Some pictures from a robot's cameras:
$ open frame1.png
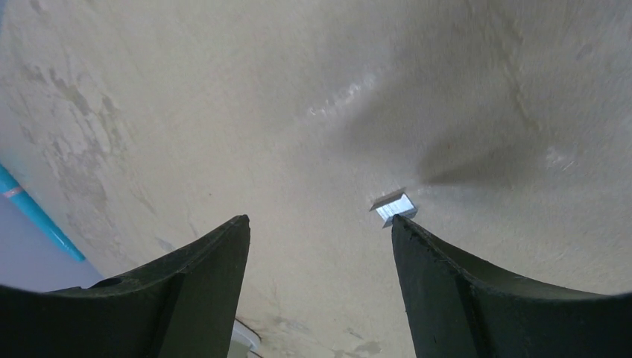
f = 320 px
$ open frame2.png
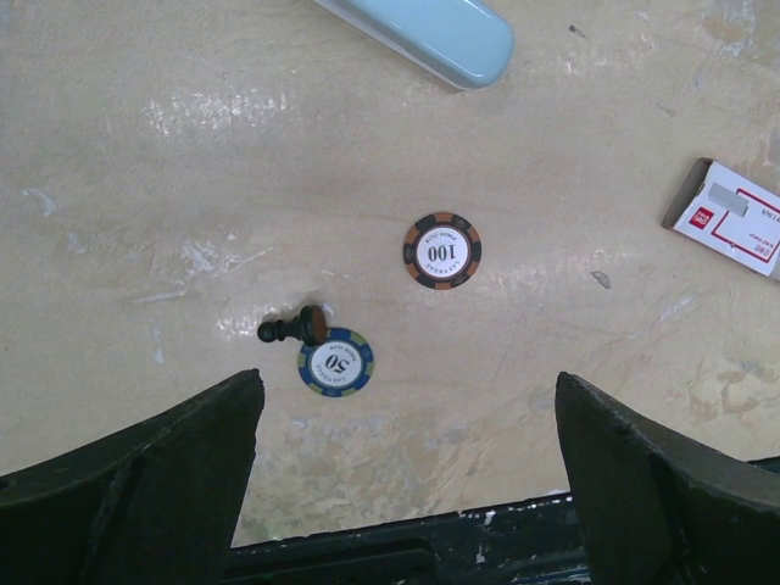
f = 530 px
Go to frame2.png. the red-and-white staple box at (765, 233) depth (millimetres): 277
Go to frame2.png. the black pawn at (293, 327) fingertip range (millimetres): 129
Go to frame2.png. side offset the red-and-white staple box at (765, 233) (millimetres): 184 right
